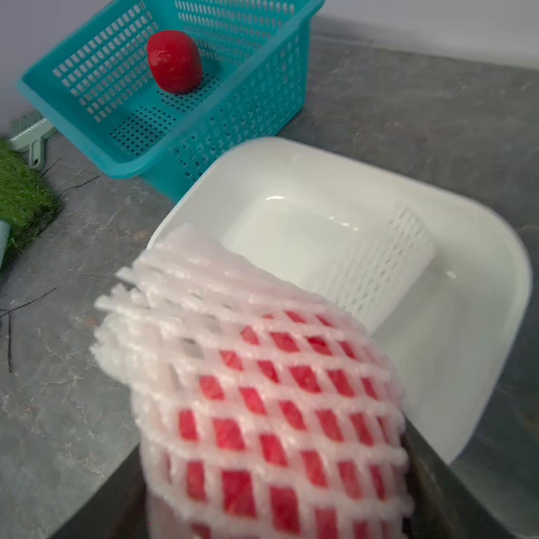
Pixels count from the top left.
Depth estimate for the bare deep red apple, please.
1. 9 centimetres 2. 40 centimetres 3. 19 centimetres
2. 40 centimetres
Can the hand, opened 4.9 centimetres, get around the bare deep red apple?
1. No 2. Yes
1. No
